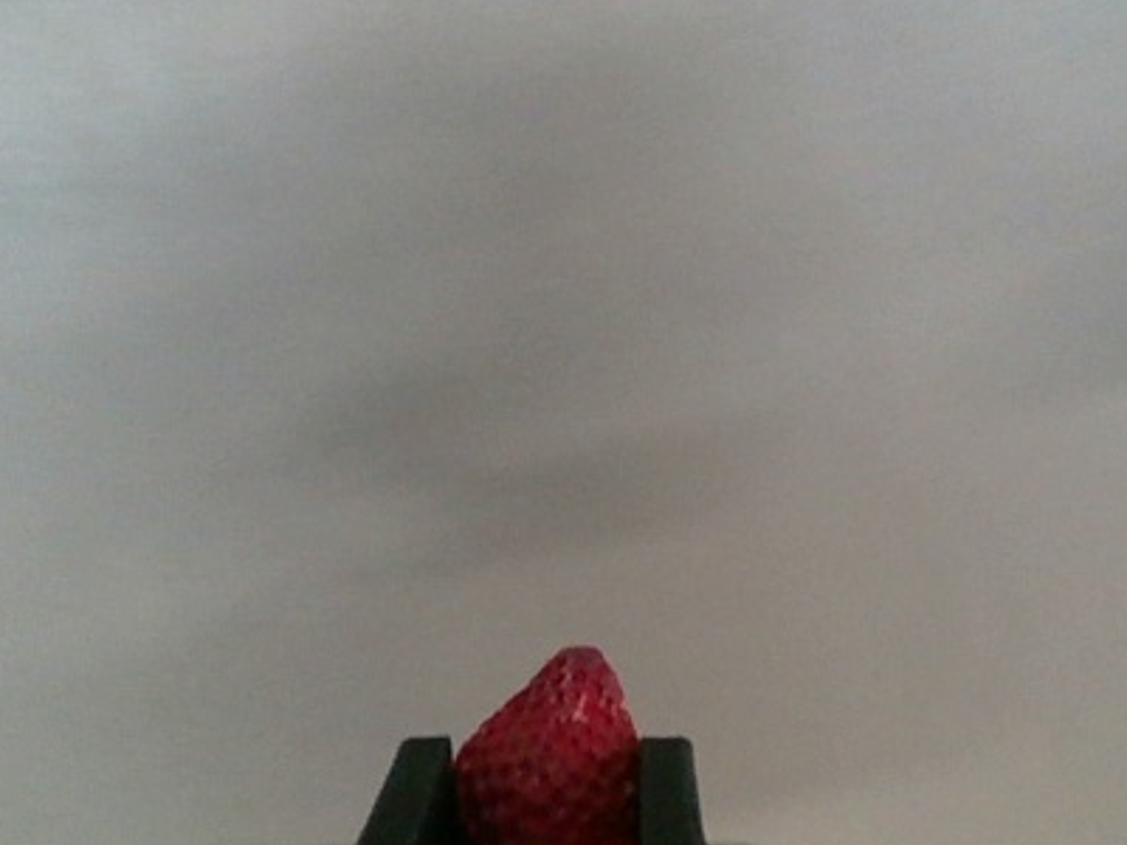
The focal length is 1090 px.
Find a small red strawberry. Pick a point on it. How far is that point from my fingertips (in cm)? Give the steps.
Where the fingertips would meet: pixel (546, 790), depth ≈ 16.4 cm
Small red strawberry: pixel (545, 775), depth ≈ 14.6 cm
Ahead = object depth - fingertip depth = 14.6 - 16.4 = -1.8 cm
Right of the fingertips ≈ 0.1 cm
Down from the fingertips ≈ -0.8 cm
Total distance = sqrt(ahead^2 + right^2 + down^2) = sqrt((-1.8)^2 + 0.1^2 + (-0.8)^2) = 2.0 cm
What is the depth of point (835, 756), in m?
0.34
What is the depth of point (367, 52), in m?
0.27
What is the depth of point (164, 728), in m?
0.36
